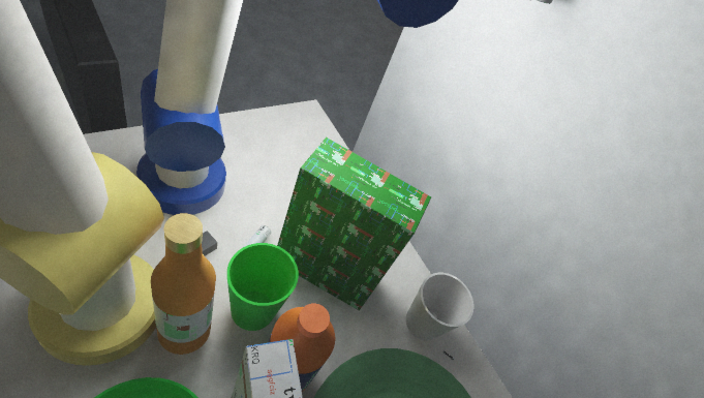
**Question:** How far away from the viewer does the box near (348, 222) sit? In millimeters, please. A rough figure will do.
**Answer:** Somewhere near 516mm.

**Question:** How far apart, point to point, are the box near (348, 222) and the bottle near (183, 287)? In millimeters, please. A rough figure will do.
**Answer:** It's about 186mm.

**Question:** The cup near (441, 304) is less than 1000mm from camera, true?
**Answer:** Yep.

